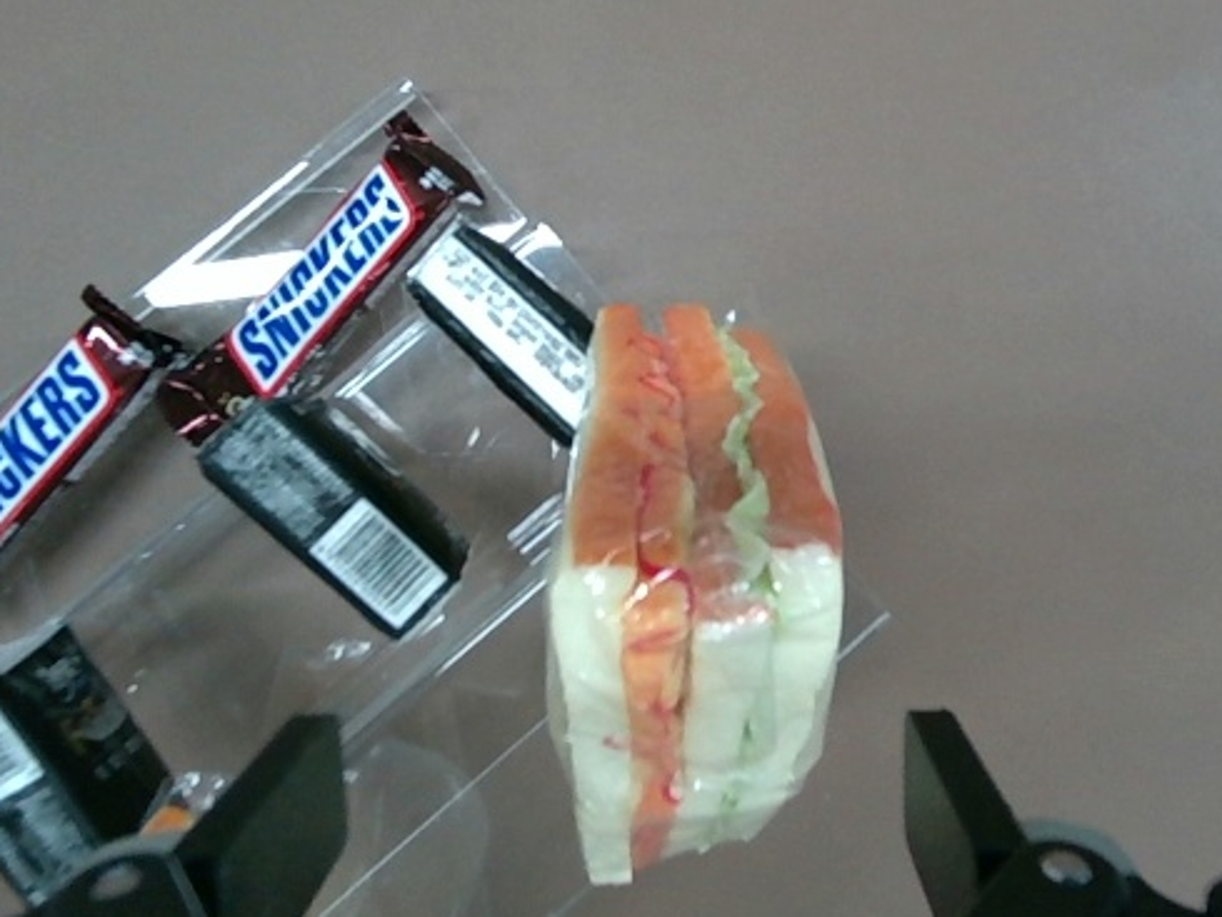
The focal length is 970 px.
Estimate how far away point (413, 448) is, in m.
0.40
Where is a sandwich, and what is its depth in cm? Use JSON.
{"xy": [695, 590], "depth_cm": 16.3}
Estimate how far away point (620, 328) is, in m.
0.24
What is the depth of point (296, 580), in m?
0.39
